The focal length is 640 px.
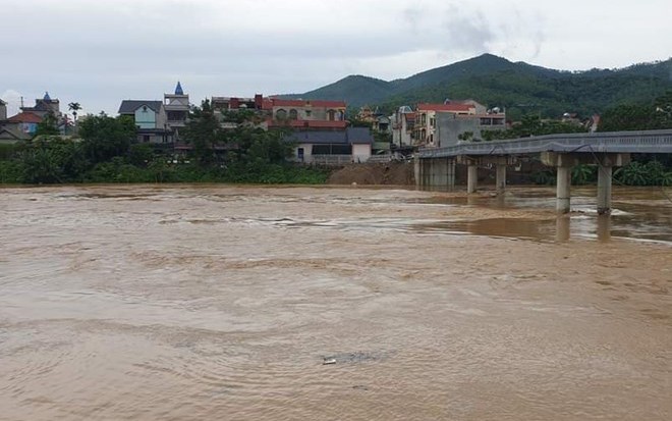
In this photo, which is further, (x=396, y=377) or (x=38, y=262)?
(x=38, y=262)

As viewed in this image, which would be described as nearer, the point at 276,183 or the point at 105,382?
the point at 105,382

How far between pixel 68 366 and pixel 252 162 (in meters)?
64.2

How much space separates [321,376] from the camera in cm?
913

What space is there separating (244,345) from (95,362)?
7.73 feet

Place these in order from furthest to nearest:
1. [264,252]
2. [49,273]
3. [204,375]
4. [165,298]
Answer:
[264,252] → [49,273] → [165,298] → [204,375]

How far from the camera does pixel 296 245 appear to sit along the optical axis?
22.8 metres

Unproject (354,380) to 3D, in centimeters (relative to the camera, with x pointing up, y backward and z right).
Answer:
(-239, -895, 26)

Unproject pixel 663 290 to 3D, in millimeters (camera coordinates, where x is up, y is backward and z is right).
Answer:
(-1874, -15047, 7724)

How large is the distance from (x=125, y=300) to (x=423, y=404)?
842 centimetres

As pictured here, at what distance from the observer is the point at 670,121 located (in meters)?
66.4

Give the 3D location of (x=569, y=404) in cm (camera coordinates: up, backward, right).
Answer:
(-248, -818, 300)

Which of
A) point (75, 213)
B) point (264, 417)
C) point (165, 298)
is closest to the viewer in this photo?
point (264, 417)

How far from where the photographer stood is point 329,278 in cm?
1650

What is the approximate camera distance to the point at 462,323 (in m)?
12.1

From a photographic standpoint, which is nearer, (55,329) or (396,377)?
(396,377)

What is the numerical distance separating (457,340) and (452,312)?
197cm

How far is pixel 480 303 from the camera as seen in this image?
1371cm

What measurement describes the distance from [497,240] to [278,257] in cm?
890

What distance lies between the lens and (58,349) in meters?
10.6

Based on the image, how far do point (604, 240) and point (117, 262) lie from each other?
57.8 ft

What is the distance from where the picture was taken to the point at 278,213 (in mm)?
36188

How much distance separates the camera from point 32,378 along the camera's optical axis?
918 centimetres
